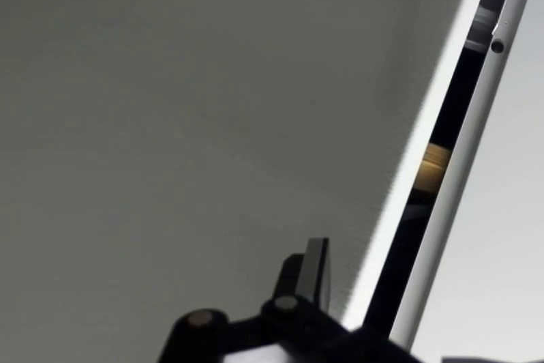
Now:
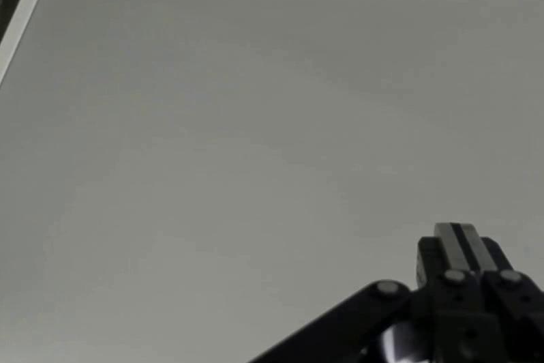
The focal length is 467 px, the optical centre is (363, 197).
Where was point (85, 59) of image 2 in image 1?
out of view
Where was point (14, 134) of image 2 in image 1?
out of view
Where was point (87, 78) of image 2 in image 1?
out of view
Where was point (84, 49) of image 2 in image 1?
out of view
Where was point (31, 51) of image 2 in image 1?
out of view
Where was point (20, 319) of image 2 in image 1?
out of view
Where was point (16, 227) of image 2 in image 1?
out of view
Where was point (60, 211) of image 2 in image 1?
out of view
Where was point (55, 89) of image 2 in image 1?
out of view
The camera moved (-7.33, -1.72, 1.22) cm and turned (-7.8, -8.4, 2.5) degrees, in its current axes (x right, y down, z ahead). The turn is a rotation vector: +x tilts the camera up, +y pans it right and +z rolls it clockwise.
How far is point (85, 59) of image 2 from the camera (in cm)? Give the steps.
In image 1: out of view, so can't triangulate
Depth ≈ 46.3 cm
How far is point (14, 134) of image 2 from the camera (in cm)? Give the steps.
In image 1: out of view, so can't triangulate
Depth ≈ 47.4 cm
